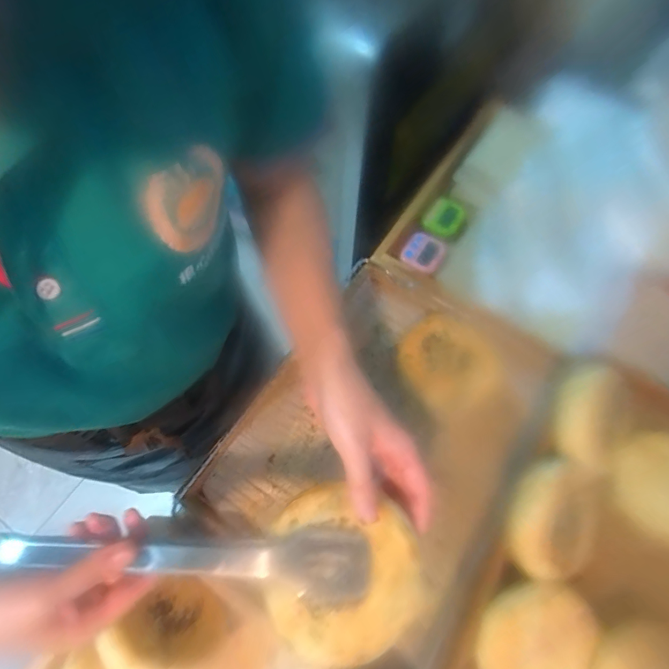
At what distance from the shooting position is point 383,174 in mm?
1085

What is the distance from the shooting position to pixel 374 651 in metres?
0.275

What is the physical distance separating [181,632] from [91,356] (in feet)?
0.984

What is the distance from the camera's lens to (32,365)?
207 millimetres

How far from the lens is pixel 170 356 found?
27.4 centimetres

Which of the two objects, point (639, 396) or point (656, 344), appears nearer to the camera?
point (639, 396)

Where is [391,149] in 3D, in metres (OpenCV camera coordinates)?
(0.145, -0.474, 1.057)

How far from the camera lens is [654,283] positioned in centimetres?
59.1

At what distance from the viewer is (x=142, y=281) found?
216 mm

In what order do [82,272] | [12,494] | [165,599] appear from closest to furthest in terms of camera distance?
[82,272] < [165,599] < [12,494]

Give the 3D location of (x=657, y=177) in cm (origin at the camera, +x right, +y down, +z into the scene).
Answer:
(36.0, -17.5, 46.0)

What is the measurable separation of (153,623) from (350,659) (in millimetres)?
205

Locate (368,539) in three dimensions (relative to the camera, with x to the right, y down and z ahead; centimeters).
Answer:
(2.5, 15.0, 30.2)

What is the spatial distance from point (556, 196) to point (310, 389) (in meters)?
0.479

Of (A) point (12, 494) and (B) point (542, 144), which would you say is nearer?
(B) point (542, 144)

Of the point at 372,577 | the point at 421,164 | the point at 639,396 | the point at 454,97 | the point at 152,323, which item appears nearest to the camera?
the point at 152,323

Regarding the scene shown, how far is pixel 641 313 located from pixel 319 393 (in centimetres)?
57.3

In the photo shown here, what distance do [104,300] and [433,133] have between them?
3.175ft

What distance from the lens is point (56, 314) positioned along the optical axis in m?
0.202

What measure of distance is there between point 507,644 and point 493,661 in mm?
19

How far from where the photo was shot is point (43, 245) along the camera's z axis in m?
0.182

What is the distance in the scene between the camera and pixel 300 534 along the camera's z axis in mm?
308

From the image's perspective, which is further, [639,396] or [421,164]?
[421,164]
